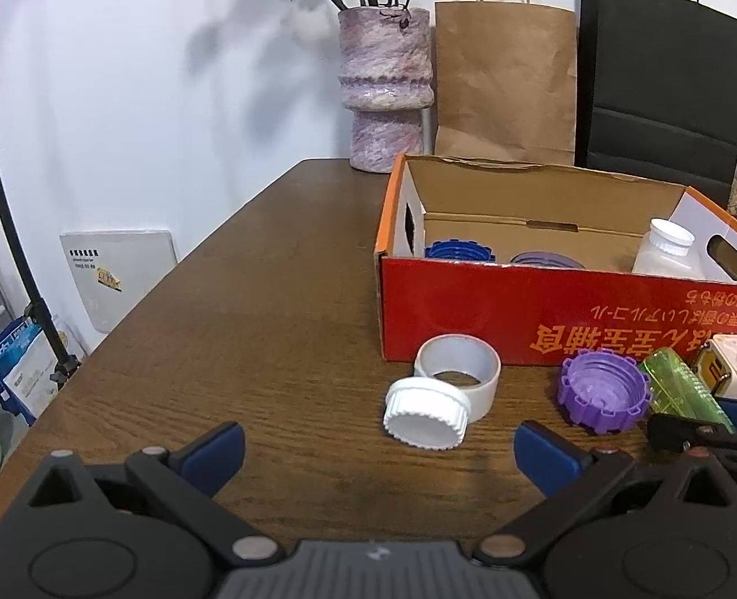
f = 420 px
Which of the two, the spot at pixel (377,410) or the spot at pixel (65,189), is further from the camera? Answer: the spot at pixel (65,189)
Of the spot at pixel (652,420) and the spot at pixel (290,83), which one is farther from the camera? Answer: the spot at pixel (290,83)
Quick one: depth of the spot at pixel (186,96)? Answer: approx. 69.9 cm
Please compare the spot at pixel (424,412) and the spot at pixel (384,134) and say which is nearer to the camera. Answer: the spot at pixel (424,412)
